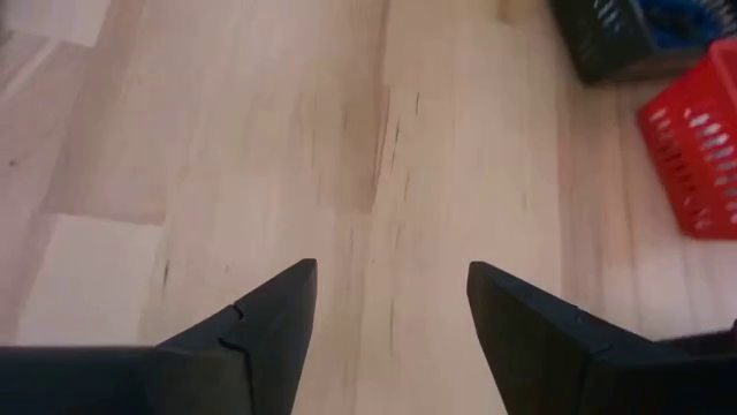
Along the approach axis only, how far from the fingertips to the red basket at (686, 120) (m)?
0.123 m in the pointing direction.
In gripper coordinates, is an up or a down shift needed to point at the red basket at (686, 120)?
It's up.
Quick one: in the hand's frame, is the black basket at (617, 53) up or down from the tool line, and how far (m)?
It's 0.065 m up in the gripper's frame.
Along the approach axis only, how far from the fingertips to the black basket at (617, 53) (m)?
0.133 m in the pointing direction.
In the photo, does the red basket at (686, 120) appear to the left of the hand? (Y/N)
N
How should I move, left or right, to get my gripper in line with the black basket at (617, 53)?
Right, I think.
